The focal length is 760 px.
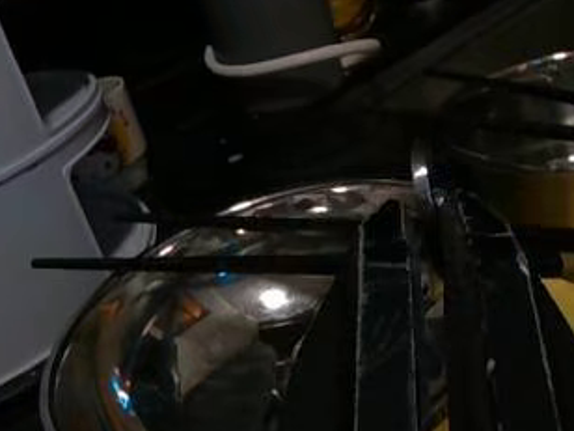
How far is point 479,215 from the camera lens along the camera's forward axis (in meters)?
0.10

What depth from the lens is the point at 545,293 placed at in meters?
0.09

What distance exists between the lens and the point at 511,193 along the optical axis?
1.090 ft

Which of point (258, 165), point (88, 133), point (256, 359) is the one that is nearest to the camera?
point (256, 359)

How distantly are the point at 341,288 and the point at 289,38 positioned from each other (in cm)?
57.3

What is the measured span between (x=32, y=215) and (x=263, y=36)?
304mm

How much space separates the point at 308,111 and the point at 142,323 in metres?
0.40

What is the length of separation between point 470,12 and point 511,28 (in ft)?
0.22

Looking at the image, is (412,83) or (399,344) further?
(412,83)

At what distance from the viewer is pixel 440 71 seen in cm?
68.0

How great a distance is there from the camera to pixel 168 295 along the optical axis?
30.8 cm

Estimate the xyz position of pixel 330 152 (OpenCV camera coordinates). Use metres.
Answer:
(0.033, -0.050, 0.582)

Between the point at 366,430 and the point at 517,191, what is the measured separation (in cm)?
27.5

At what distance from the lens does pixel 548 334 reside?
0.262 feet

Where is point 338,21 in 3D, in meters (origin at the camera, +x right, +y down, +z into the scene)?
(0.052, -0.202, 0.765)

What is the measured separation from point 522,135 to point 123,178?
34.6cm

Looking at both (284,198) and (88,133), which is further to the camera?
(88,133)

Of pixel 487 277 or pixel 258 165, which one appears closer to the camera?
pixel 487 277

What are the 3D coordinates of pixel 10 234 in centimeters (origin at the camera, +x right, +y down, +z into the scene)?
(-13.6, 0.8, 38.8)

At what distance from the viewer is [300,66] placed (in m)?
0.64

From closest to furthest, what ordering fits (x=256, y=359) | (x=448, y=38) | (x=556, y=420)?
(x=556, y=420) → (x=256, y=359) → (x=448, y=38)

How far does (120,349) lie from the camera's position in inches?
11.35

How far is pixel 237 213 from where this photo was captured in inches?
13.31
